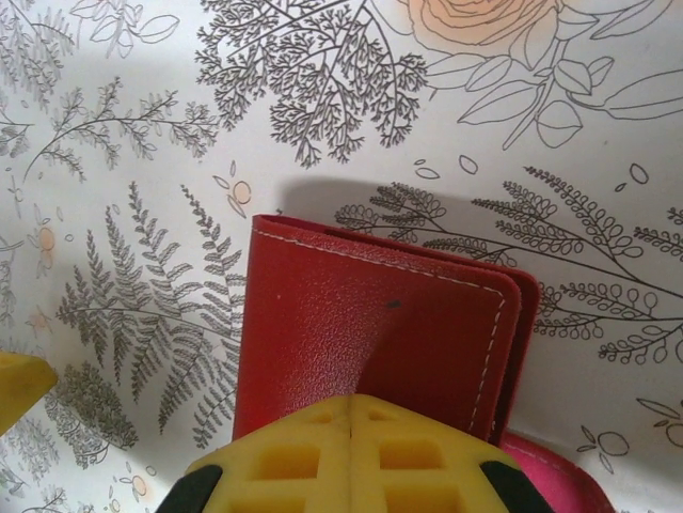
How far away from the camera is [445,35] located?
99 millimetres

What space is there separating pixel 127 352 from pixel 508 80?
0.568ft

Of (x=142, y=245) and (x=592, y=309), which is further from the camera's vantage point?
(x=142, y=245)

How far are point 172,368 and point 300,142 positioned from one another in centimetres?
10.3

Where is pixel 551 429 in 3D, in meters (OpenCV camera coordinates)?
(0.049, 0.041, 0.098)

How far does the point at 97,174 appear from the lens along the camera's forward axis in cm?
17.2

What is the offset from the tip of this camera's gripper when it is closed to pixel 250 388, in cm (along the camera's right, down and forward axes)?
(-2.8, 0.2, 2.5)

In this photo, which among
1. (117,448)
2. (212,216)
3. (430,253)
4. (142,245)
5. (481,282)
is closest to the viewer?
(481,282)

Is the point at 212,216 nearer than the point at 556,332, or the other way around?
the point at 556,332

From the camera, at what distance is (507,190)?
3.80 inches

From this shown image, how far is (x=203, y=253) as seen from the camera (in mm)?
147

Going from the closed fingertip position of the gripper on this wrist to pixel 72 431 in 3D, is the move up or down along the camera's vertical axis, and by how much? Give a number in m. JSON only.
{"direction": "down", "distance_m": 0.052}

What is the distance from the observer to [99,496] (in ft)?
0.662

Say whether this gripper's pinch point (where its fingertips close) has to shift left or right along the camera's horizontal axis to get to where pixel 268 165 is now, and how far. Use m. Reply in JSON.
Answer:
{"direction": "left", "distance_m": 0.025}

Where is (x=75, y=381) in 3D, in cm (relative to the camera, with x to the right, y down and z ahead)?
(-13.0, 6.0, 20.0)

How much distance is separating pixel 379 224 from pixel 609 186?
54mm

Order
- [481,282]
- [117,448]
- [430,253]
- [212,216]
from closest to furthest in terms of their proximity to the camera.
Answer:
[481,282], [430,253], [212,216], [117,448]

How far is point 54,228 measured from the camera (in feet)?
0.631

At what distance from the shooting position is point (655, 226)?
84 mm

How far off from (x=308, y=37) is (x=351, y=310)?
7.8cm

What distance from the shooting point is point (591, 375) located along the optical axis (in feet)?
0.304

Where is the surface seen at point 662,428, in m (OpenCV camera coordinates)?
(0.067, 0.036, 0.087)

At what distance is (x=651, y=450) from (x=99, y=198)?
19.9 cm

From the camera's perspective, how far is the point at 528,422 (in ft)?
0.329

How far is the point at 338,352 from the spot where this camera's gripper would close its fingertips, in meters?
0.014

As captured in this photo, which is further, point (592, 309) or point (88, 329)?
point (88, 329)

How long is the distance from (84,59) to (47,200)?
68 mm
